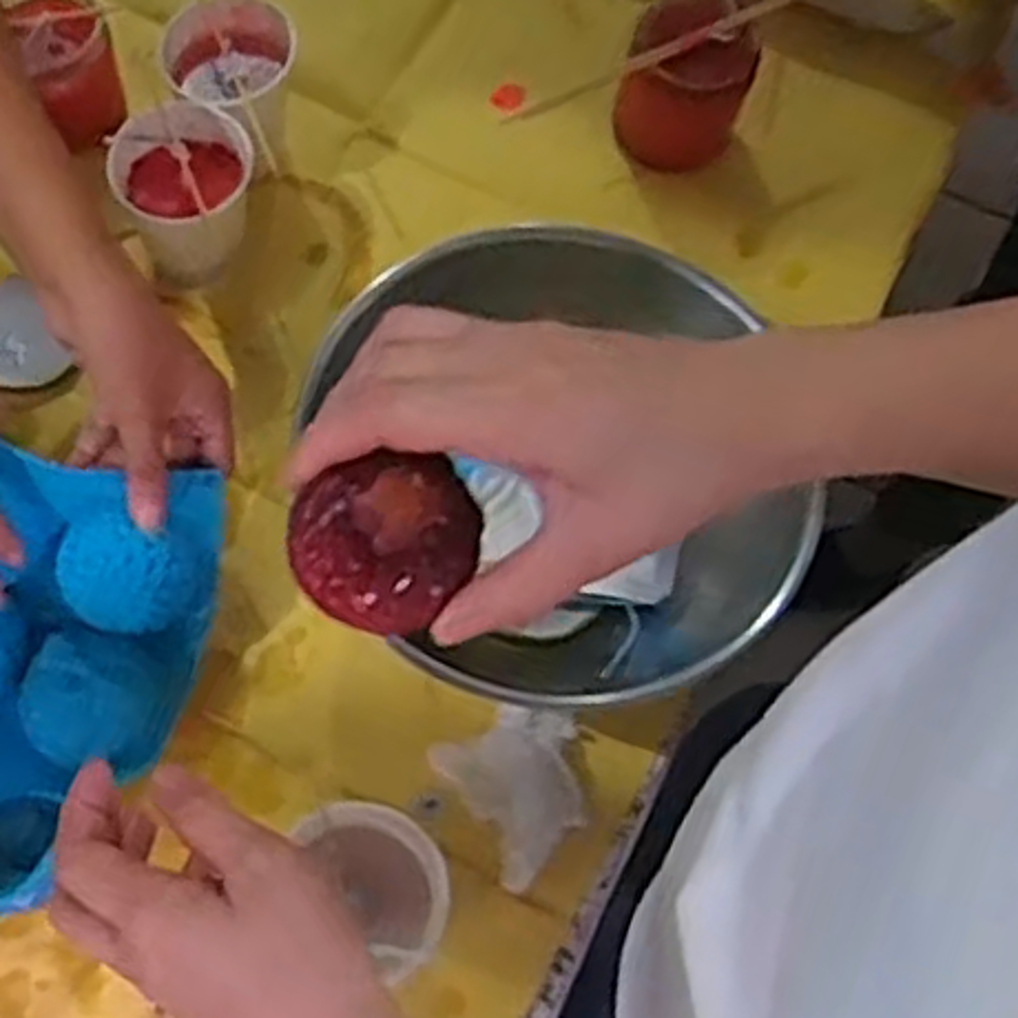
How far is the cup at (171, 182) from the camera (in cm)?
75.6
